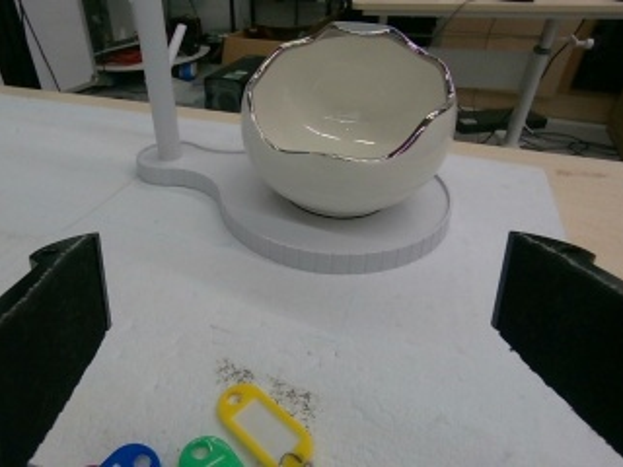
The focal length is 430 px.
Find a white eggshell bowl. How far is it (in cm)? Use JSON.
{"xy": [347, 111], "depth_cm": 32.2}
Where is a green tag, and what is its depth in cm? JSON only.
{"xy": [201, 446], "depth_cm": 16.9}
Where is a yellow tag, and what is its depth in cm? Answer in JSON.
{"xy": [259, 423], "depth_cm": 17.9}
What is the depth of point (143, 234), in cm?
29.5
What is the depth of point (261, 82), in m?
0.29
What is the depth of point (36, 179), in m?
0.36
